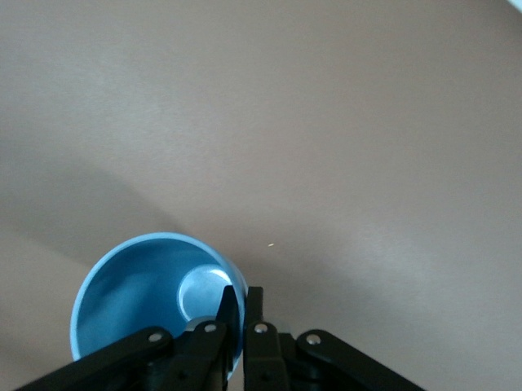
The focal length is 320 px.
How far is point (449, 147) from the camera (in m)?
0.31
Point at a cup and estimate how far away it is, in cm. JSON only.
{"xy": [131, 285], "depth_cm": 18.1}
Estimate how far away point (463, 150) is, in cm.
31.4
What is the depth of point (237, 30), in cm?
27.9
